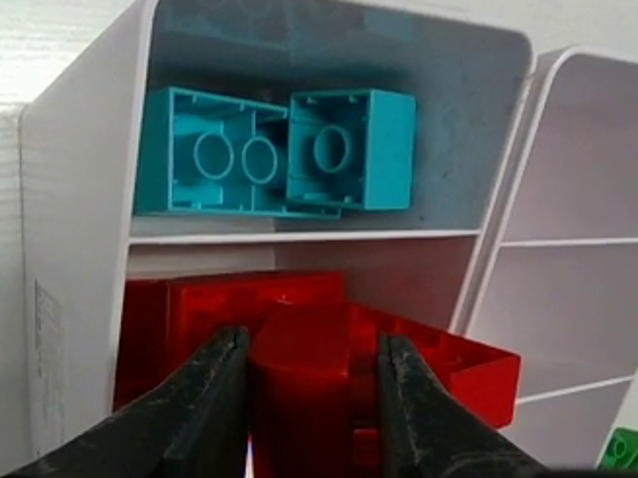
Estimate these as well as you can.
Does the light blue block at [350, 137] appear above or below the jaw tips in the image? Above.
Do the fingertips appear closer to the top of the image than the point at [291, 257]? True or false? False.
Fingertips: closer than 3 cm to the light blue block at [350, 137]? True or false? False.
